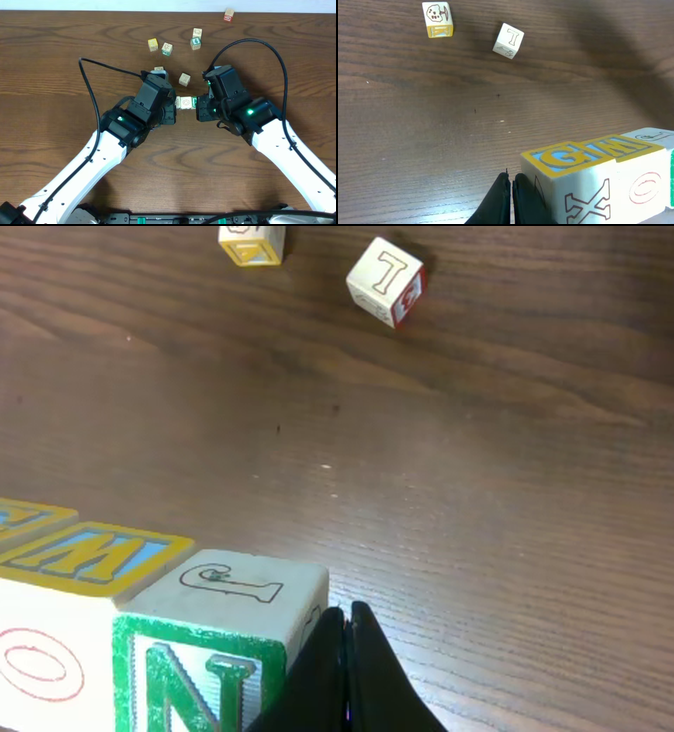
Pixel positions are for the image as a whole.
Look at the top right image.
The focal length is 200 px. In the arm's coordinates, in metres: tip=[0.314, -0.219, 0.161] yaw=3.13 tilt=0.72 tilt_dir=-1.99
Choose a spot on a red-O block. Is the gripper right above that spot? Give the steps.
Red-O block: pixel (646, 186)
Where the gripper would land: (468, 163)
Offset right in the image ≈ 0.051 m
Offset up in the image ≈ 0.001 m
Image right, in the arm's axes = (cos(yaw), sin(yaw)) = (cos(3.13), sin(3.13)) = (-1.000, 0.012)
Image up, in the arm's axes = (-sin(yaw), cos(yaw)) = (-0.012, -1.000)
Move = offset right × image right + offset up × image up = 0.051 × (-1.000, 0.012) + 0.001 × (-0.012, -1.000) = (-0.051, 0.000) m
New position = tip + move = (0.314, -0.219) + (-0.051, 0.000) = (0.263, -0.219) m
Distance to move = √((-0.051)² + 0.000²) = 0.051 m
Lined up (within 0.02 m)? 0.051 ≥ 0.02, so no
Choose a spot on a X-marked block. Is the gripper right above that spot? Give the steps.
X-marked block: pixel (580, 186)
Where the gripper would land: (468, 163)
Offset right in the image ≈ 0.016 m
Offset up in the image ≈ 0.003 m
Image right, in the arm's axes = (cos(yaw), sin(yaw)) = (cos(3.13), sin(3.13)) = (-1.000, 0.012)
Image up, in the arm's axes = (-sin(yaw), cos(yaw)) = (-0.012, -1.000)
Move = offset right × image right + offset up × image up = 0.016 × (-1.000, 0.012) + 0.003 × (-0.012, -1.000) = (-0.016, -0.003) m
New position = tip + move = (0.314, -0.219) + (-0.016, -0.003) = (0.298, -0.222) m
Distance to move = √((-0.016)² + (-0.003)²) = 0.016 m
Lined up (within 0.02 m)? 0.016 < 0.02, so yes
